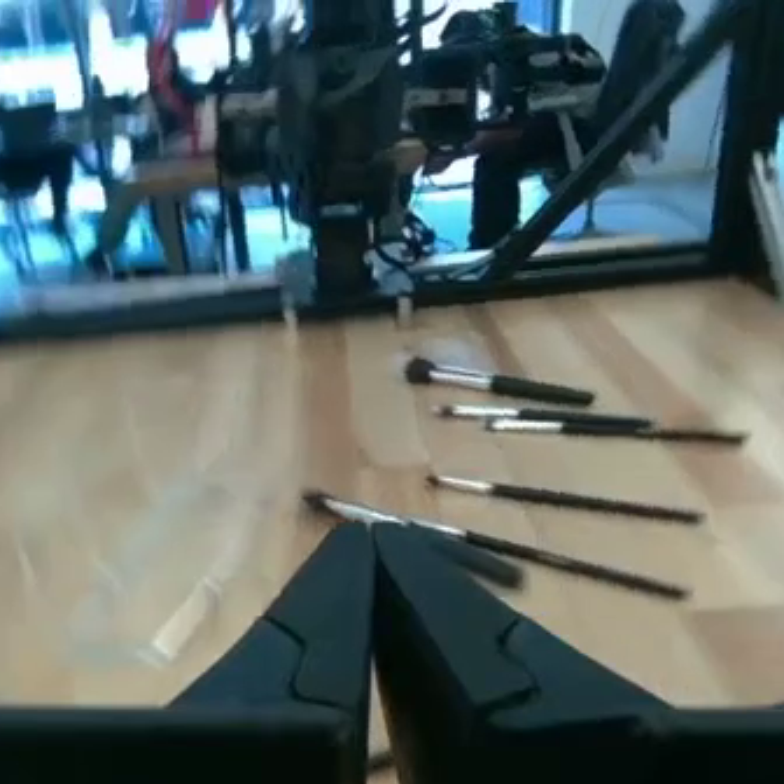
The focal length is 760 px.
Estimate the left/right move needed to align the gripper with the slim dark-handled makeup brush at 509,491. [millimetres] 101 millimetres right
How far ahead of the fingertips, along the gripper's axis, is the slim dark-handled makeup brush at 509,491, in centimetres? 28.0 centimetres
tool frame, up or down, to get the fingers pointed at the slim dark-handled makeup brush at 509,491 down
